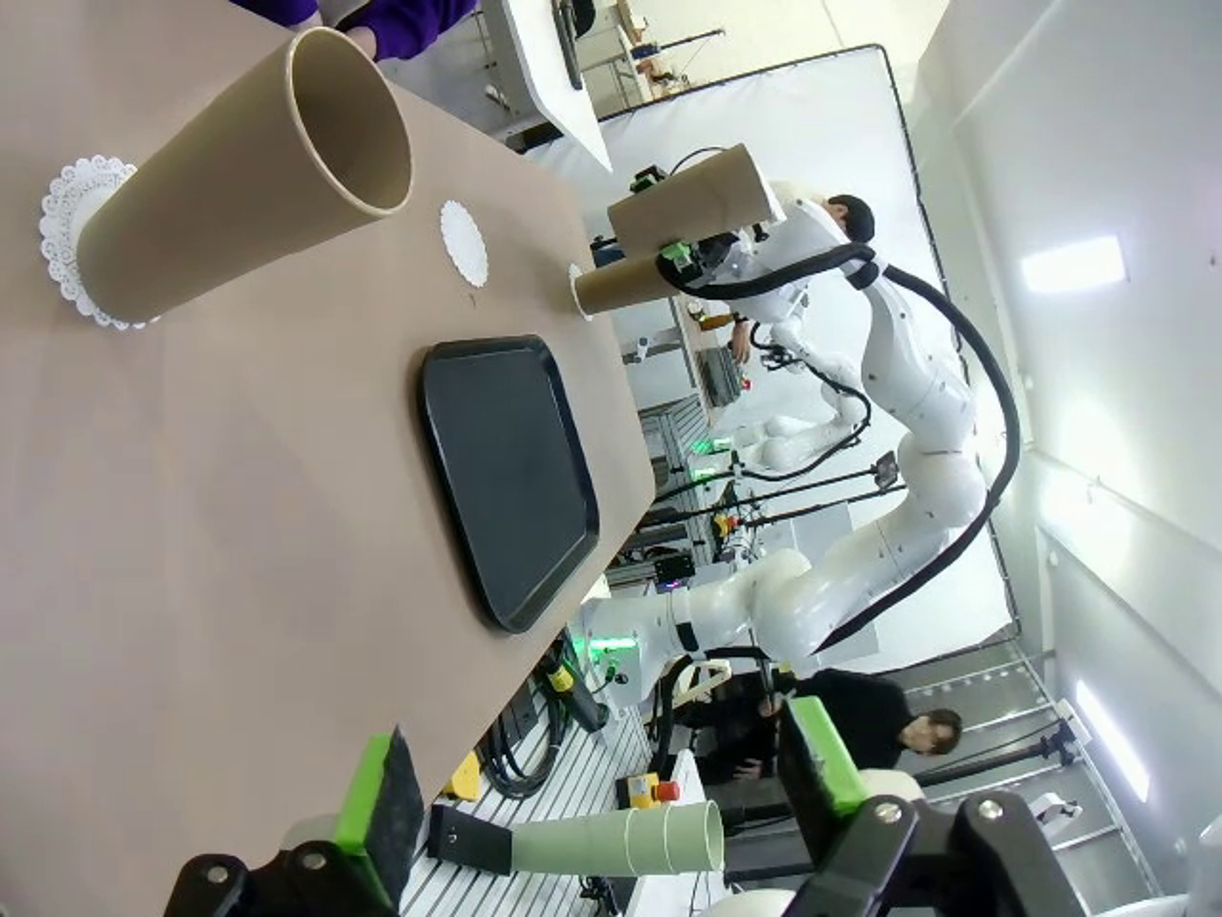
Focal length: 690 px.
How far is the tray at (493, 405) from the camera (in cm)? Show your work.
Physical span ≈ 27.9 cm
Edge pixels: (472, 340), (551, 597)
Span in the image = √((551 - 472)² + (597 - 340)²) = 269 px
Depth = focal length · physical span / span in the image = 690 · 27.9 / 269 = 71.6 cm
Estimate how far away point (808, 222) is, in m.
0.784
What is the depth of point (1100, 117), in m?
2.051
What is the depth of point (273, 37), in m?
0.411
